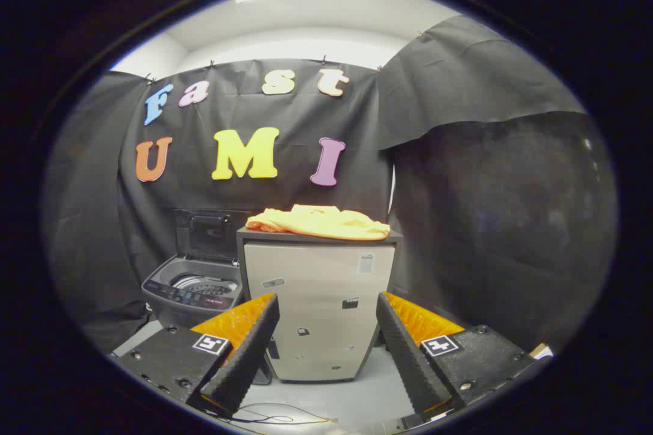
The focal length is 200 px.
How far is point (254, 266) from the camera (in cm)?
39.6
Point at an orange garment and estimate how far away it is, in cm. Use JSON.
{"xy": [320, 221], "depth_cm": 47.3}
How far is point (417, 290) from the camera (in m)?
0.81
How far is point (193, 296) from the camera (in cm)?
42.7
